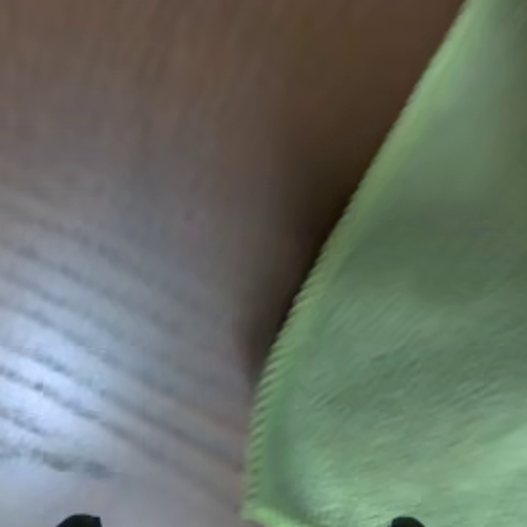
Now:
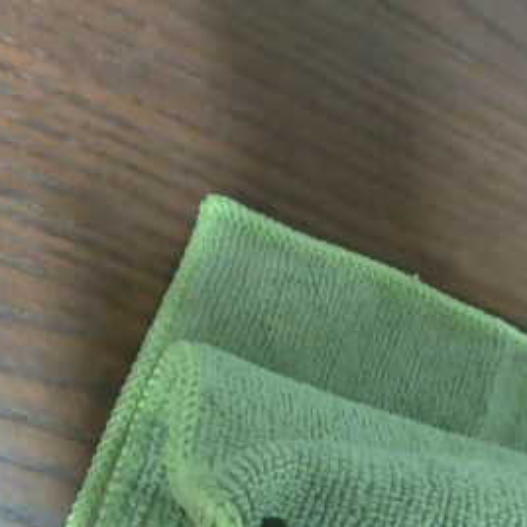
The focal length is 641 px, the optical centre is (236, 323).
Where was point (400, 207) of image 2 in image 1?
out of view
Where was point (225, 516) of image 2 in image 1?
moved
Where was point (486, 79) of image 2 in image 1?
out of view
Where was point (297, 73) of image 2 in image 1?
out of view
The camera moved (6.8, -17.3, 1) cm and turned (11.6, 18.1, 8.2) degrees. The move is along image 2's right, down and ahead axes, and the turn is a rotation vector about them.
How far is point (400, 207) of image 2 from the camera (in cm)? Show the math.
Same point in image 1: out of view, so can't triangulate
Estimated depth: about 17.8 cm
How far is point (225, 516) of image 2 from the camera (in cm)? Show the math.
Same point in image 1: it moved, so can't triangulate
Estimated depth: about 8.5 cm
